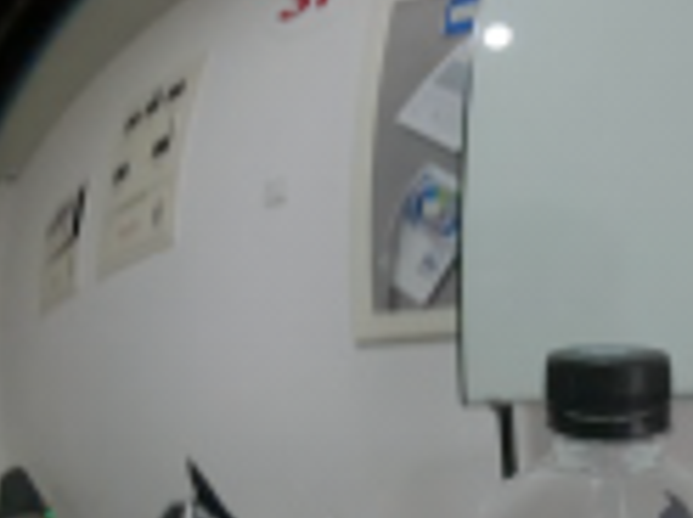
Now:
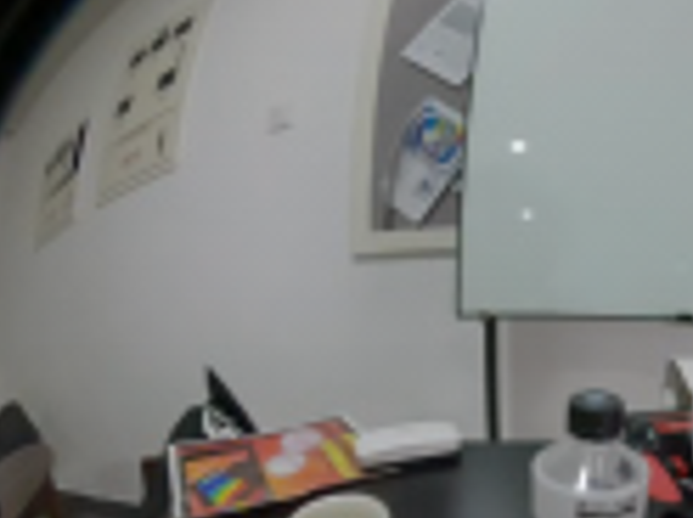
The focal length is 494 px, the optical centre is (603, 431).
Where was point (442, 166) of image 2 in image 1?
[446, 239]
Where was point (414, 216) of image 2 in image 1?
[419, 296]
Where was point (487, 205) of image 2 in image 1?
[489, 274]
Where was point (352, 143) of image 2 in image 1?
[348, 218]
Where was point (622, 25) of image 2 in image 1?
[625, 62]
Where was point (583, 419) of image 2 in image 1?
moved
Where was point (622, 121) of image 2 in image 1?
[635, 168]
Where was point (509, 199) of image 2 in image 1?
[514, 266]
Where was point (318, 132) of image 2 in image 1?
[313, 206]
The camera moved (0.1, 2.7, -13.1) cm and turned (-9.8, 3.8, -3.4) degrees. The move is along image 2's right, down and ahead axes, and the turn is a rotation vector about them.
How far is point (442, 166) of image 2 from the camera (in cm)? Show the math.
Same point in image 1: (446, 239)
Lens distortion: too large to triangulate
Estimated depth ~ 107.1 cm
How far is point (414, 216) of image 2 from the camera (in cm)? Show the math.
Same point in image 1: (419, 296)
Lens distortion: too large to triangulate
Estimated depth ~ 111.4 cm
